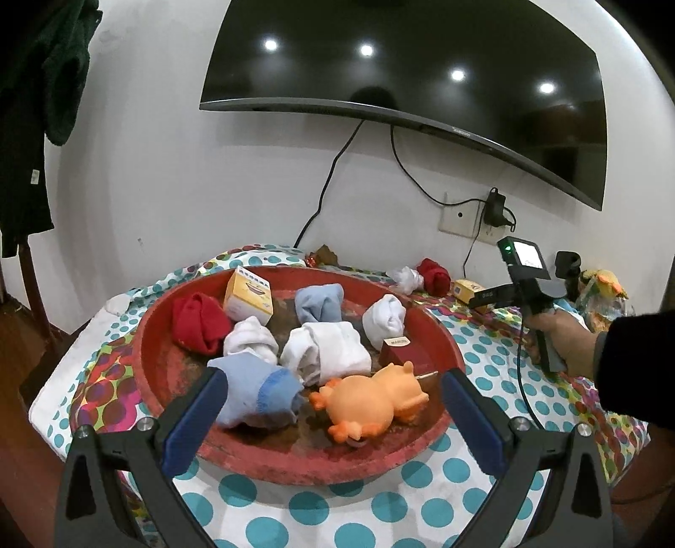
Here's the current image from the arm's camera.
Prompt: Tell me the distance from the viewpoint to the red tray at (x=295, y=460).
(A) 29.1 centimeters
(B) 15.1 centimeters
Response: (B)

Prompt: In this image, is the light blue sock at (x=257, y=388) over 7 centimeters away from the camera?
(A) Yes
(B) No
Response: (A)

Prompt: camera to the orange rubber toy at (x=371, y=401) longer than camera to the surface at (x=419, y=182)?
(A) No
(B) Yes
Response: (A)

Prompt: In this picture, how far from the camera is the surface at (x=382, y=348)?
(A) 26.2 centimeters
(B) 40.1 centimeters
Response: (A)

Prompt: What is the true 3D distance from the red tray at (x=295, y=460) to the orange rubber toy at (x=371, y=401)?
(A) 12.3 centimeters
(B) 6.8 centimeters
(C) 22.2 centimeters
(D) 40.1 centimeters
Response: (B)

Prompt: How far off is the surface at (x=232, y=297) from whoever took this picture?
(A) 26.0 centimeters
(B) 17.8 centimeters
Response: (A)

